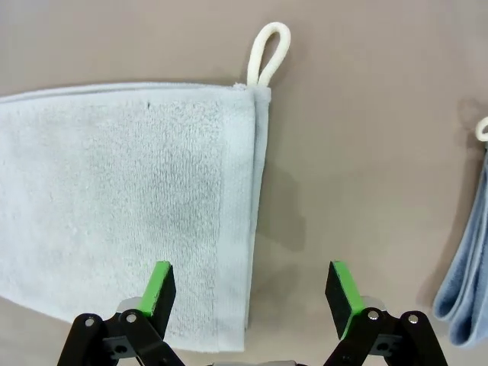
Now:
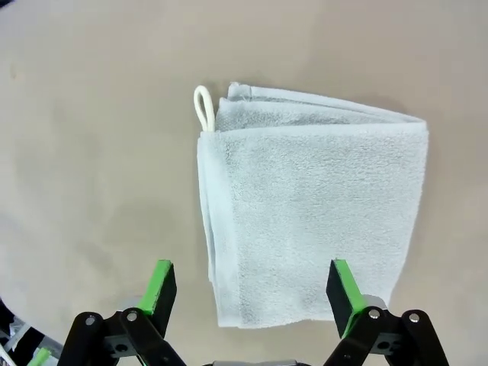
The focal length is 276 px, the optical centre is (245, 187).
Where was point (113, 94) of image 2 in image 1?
out of view
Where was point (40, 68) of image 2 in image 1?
out of view
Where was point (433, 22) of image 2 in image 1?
out of view
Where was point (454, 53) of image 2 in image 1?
out of view
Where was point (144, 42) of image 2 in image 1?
out of view
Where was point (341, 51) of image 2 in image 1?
[50, 41]
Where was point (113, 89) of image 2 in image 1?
out of view
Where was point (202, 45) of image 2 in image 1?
out of view
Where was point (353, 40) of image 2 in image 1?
[62, 24]
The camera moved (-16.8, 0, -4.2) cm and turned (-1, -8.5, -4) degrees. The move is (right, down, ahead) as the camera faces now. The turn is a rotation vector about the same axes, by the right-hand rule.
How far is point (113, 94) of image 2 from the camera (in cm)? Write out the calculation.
In image 1: out of view, so can't triangulate
Estimated depth ≈ 22.4 cm
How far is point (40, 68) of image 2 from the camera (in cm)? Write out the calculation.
In image 1: out of view, so can't triangulate
Estimated depth ≈ 22.8 cm
